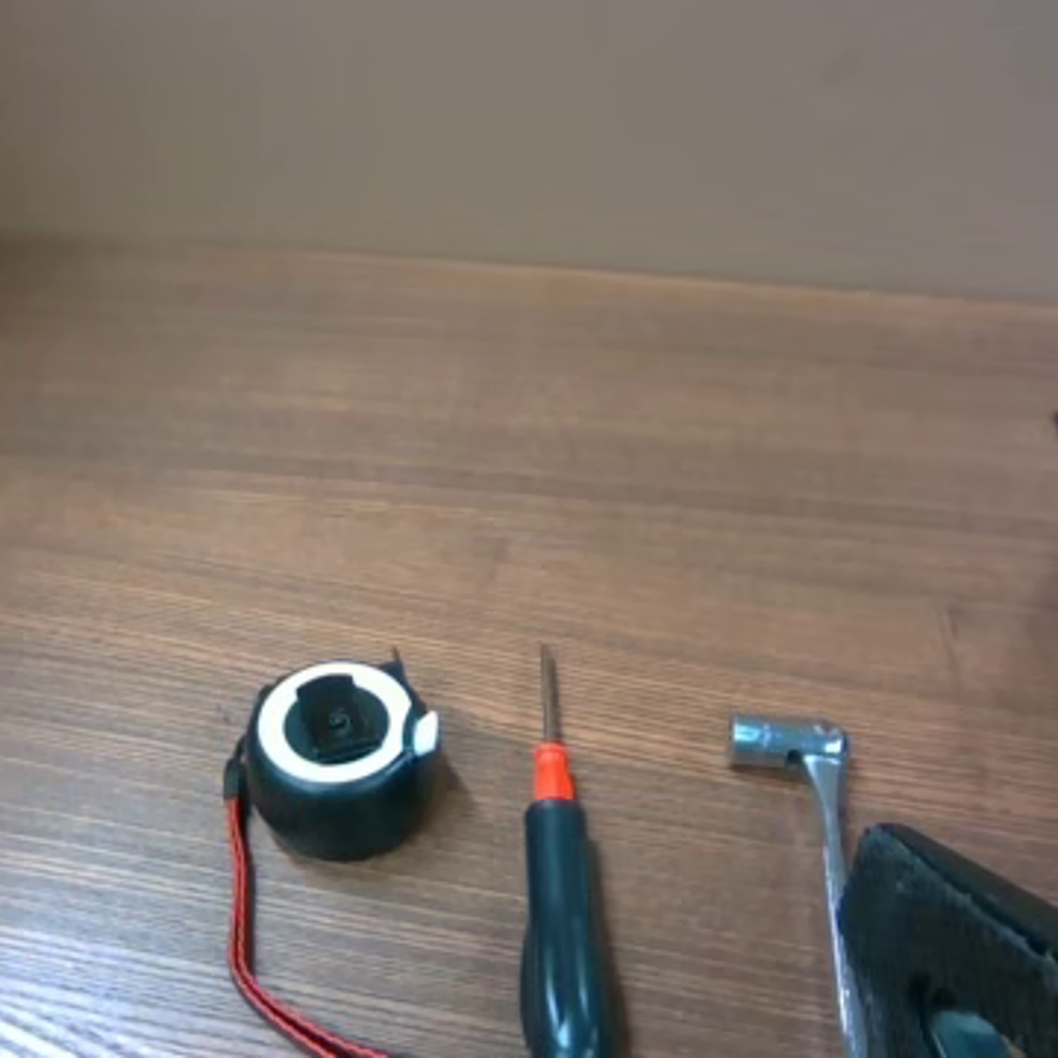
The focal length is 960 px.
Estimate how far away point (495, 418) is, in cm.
46.5
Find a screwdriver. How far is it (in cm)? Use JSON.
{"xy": [565, 1012], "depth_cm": 21.8}
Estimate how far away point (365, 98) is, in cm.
57.7
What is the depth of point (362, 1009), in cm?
24.0
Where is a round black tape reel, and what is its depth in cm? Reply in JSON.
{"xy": [345, 730], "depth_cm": 27.3}
